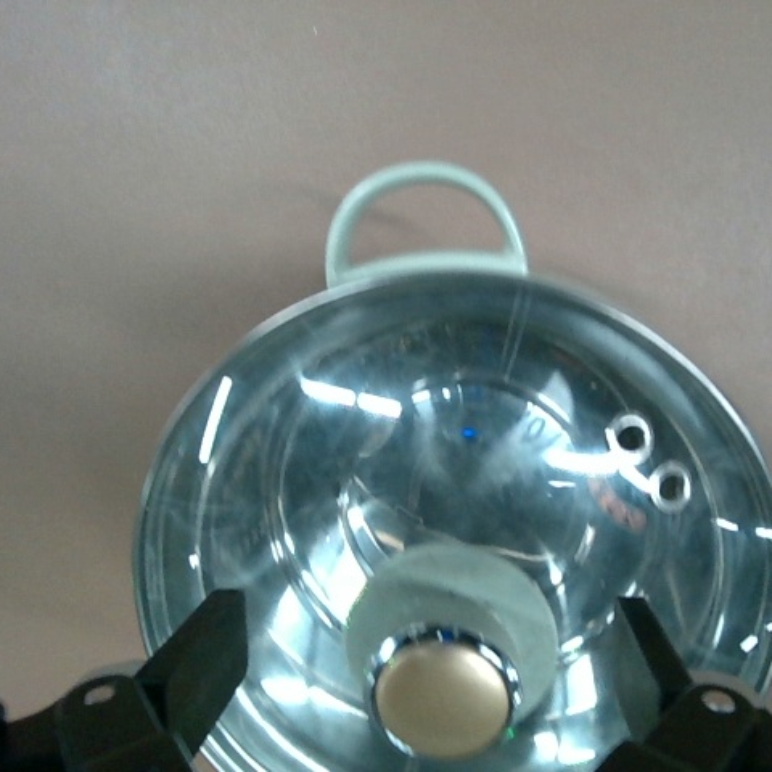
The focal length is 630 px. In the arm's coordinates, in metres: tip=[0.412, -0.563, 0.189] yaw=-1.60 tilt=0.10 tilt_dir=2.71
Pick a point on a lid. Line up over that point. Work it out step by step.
Lid: pixel (444, 459)
Where the gripper would land: (439, 581)
Gap right in the picture ≈ -0.007 m
Gap up in the picture ≈ 0.008 m
Picture right, in the arm's axes = (cos(yaw), sin(yaw)) = (cos(-1.60), sin(-1.60)) = (-0.029, -1.000)
Picture up, in the arm's axes = (-sin(yaw), cos(yaw)) = (1.000, -0.029)
Move = gap right * picture right + gap up * picture up = -0.007 * (-0.029, -1.000) + 0.008 * (1.000, -0.029) = (0.008, 0.007) m
Target = tip + move = (0.412, -0.563) + (0.008, 0.007) = (0.420, -0.556) m
Length of the move = sqrt(0.008^2 + 0.007^2) = 0.011 m
Lined up already (within 0.02 m)? 0.011 < 0.02, so yes
